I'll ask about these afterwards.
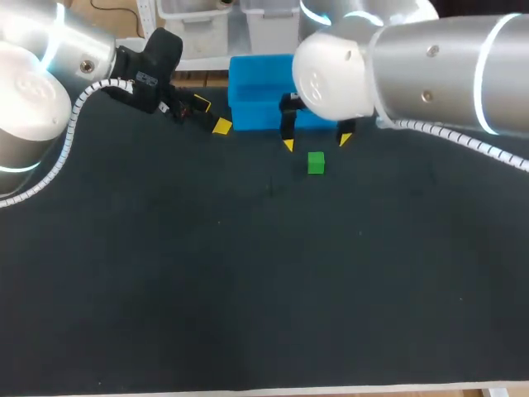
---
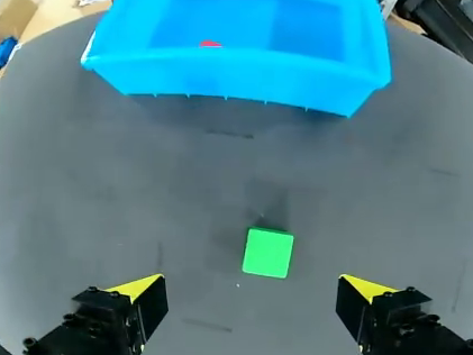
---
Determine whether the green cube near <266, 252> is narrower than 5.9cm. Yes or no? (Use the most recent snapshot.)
Yes
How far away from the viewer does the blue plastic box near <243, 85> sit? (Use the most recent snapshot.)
The camera is 16.4cm from the blue plastic box near <243, 85>.
